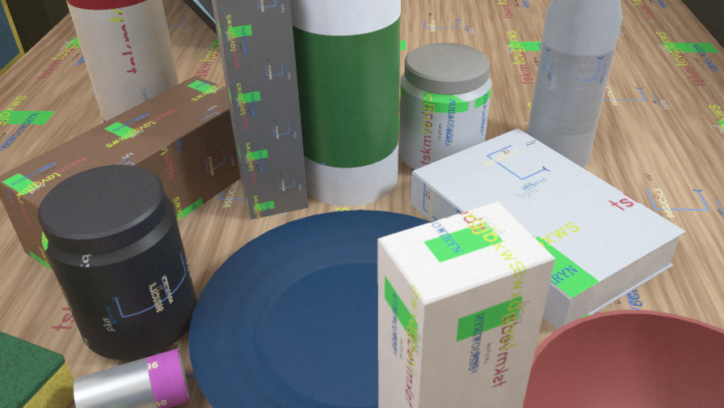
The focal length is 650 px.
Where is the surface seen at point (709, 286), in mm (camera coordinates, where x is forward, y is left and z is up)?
(479, -256, -60)

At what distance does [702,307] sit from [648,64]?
15.44 inches

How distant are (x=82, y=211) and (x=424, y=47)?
1.069 feet

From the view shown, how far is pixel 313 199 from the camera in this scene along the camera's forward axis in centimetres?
57.0

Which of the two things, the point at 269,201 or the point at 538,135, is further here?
the point at 538,135

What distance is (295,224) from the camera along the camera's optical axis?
51.6cm

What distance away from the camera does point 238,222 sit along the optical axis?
0.55 m

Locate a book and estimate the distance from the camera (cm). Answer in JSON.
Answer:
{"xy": [558, 214], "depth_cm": 49.3}

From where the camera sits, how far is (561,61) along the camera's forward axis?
1.751ft

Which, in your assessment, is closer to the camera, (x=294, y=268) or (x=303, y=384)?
(x=303, y=384)

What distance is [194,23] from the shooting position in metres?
0.88

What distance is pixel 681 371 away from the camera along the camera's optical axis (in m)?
0.38

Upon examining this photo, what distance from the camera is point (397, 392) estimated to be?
0.892 ft

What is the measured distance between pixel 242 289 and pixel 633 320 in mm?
260

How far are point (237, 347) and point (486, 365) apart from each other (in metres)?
0.22

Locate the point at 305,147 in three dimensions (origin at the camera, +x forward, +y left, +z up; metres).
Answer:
(0.545, 0.047, 0.047)

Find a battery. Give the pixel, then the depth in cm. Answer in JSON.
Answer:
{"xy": [135, 384], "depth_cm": 38.3}

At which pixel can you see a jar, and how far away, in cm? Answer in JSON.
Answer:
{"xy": [443, 102], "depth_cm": 53.9}

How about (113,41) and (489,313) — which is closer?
(489,313)

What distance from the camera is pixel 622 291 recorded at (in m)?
0.47
